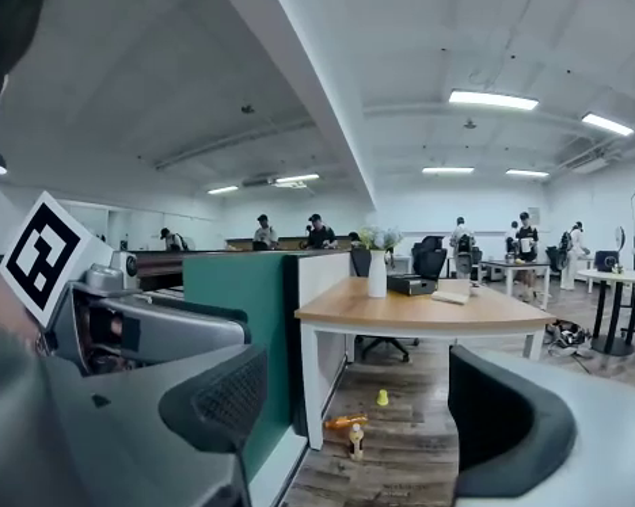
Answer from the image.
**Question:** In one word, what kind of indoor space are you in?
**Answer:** Office

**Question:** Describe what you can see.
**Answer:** A wide-angle view of a bright room with a wooden-topped table holding flowers, a few items on the floor beneath it, black chairs, and several people standing in the background, with parts of a gripper in the foreground.

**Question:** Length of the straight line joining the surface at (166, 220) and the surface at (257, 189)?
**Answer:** about 2.84 meters

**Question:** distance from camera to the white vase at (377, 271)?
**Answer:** about 0.97 meters

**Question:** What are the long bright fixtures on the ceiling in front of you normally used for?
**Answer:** Lighting the room

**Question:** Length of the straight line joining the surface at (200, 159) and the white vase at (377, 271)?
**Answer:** about 5.78 meters

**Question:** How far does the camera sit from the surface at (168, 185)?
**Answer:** about 5.42 meters

